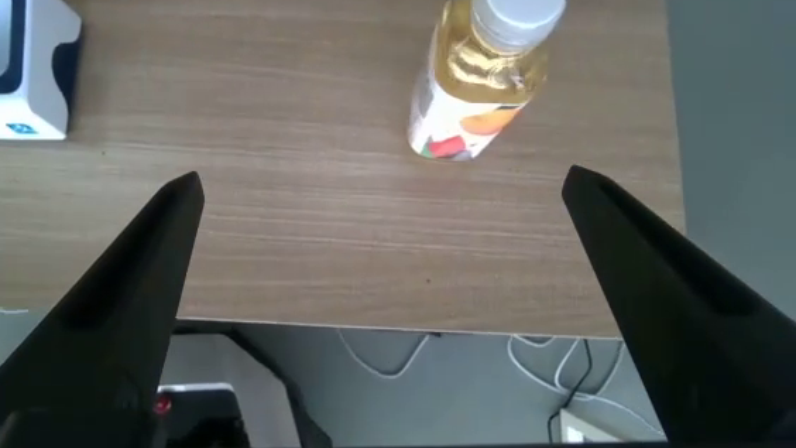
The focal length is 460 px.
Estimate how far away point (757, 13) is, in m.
1.189
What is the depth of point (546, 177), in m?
0.387
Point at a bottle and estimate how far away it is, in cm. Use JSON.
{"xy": [480, 81], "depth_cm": 25.9}
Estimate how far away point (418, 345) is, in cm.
103.6
